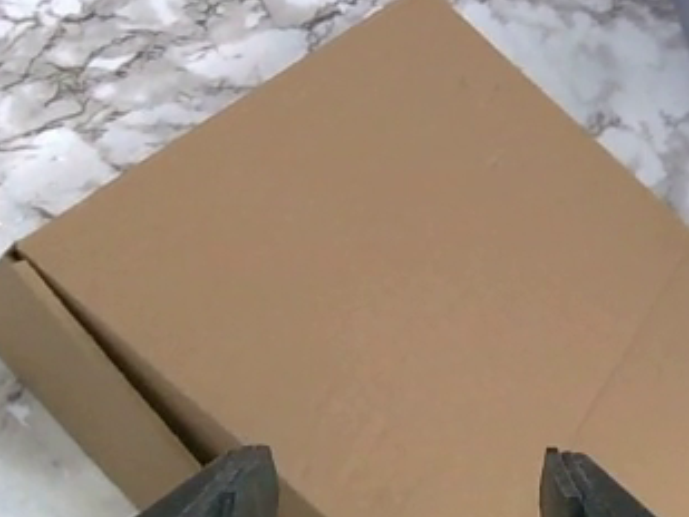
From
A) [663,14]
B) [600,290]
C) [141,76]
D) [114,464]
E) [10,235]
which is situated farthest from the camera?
[663,14]

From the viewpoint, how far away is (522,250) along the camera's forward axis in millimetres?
369

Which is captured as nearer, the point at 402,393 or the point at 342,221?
the point at 402,393

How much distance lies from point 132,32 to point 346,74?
10.0 centimetres

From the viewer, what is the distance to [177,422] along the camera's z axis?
290 mm

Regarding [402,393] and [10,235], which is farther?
[10,235]

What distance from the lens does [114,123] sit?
0.389 meters

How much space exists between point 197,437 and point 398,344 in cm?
7.8

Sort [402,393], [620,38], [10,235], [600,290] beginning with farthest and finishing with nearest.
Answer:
[620,38] → [600,290] → [10,235] → [402,393]

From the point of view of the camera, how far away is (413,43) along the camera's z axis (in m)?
0.413

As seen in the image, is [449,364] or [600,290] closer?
[449,364]

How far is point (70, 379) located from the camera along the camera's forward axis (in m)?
0.307

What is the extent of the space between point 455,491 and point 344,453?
0.137ft

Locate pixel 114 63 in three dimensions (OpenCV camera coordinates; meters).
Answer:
(-0.097, -0.082, 0.399)

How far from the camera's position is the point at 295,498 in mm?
273

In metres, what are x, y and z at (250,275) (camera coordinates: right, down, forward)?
(-0.031, 0.006, 0.308)

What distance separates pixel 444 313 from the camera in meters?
0.333

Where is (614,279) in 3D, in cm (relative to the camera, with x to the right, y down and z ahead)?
(12.1, 0.9, 38.2)

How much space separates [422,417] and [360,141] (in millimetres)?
121

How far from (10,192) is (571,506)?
0.292 metres

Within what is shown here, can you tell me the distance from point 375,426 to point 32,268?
11.9 cm

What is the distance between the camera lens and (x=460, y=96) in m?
0.407

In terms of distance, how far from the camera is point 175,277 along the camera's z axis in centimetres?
29.7
